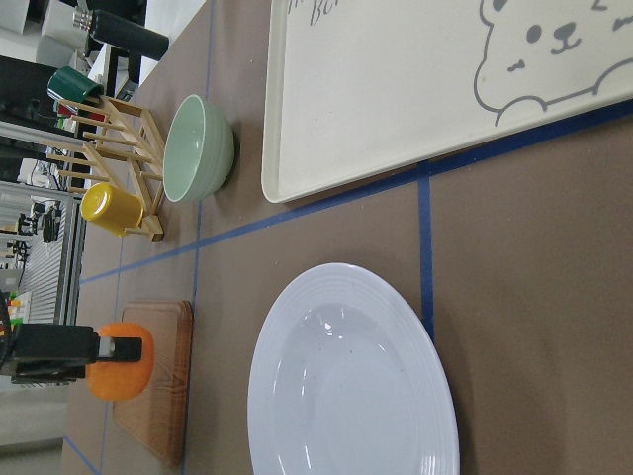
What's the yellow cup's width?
6.7cm
